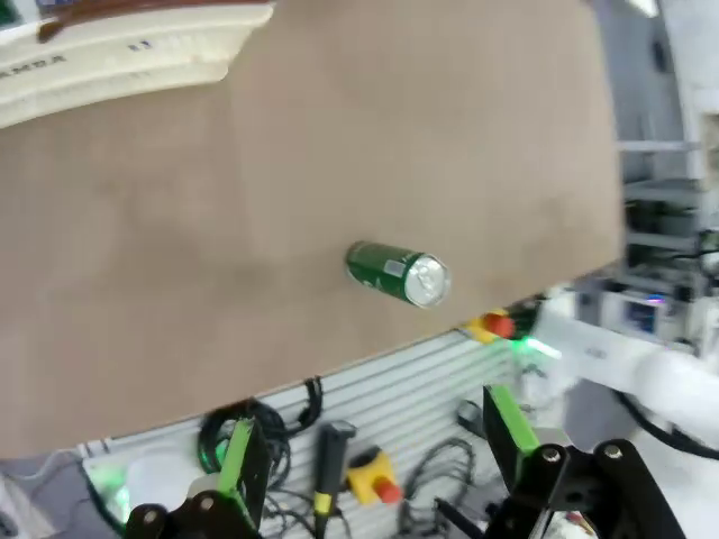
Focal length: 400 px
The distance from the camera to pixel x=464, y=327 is 77.7cm.
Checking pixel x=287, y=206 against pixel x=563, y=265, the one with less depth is pixel x=287, y=206.
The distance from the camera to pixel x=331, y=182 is 46.7cm.
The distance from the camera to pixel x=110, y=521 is 46.7cm.
